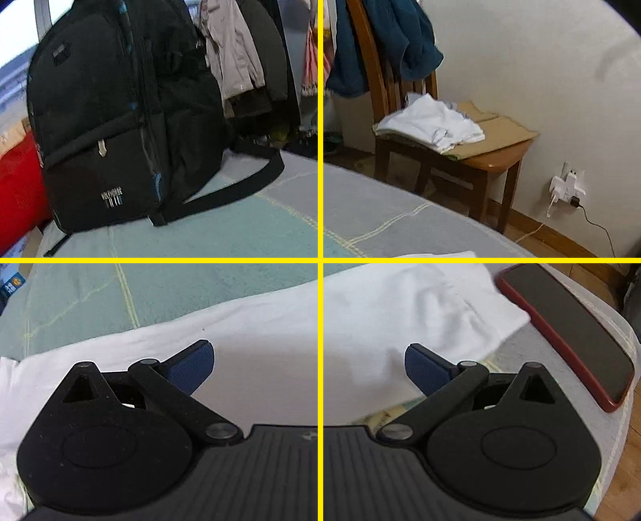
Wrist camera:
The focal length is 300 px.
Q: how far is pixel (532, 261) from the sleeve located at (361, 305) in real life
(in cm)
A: Around 18.1 centimeters
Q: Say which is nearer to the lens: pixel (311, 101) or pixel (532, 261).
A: Pixel (532, 261)
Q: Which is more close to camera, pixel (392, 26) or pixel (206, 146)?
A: Pixel (206, 146)
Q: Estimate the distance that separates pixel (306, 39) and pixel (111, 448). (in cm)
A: Around 190.9 centimeters
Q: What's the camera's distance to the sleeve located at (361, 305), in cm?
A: Around 20.1 centimeters
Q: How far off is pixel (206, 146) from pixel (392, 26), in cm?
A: Around 67.9 centimeters
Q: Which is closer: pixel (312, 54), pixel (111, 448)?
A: Pixel (111, 448)
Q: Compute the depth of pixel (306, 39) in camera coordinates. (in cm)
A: Around 133.3 centimeters
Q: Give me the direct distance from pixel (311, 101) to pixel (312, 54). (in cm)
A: Around 35.3 centimeters
